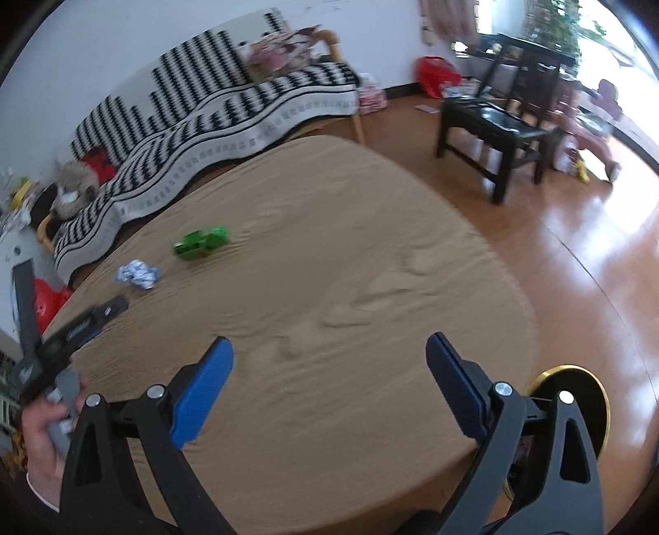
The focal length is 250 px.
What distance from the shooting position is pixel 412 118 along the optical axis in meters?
1.343

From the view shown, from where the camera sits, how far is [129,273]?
29.5 cm

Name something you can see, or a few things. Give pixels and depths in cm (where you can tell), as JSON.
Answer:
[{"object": "black-and-white patterned cover", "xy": [231, 107], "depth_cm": 72.9}, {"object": "green wrapper", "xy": [202, 243], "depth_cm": 27.9}, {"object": "black bench", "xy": [490, 124], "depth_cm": 66.7}, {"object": "wooden floor", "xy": [597, 268]}, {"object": "counter", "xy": [371, 268], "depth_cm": 23.1}, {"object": "blue-and-white wrapper", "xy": [138, 275], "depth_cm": 28.8}]

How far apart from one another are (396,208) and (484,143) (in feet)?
4.052

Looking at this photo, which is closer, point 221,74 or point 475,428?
point 475,428

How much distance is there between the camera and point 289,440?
157mm

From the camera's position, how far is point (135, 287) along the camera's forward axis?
31.6cm

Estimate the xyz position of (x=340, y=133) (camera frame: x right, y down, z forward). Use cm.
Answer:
(6.0, -79.0, 131.7)

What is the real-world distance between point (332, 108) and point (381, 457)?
101.2cm

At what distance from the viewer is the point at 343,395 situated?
17.1 centimetres

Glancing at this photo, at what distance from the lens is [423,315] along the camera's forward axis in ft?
0.630

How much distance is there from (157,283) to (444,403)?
0.374m

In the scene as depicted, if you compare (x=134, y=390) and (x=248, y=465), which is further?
(x=134, y=390)

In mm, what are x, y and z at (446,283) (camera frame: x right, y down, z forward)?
(100, 12, 203)

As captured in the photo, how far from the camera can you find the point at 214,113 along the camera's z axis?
73.9cm

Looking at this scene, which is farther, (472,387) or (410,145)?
(410,145)

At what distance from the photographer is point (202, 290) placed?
0.270 metres

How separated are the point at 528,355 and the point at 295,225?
0.272 metres
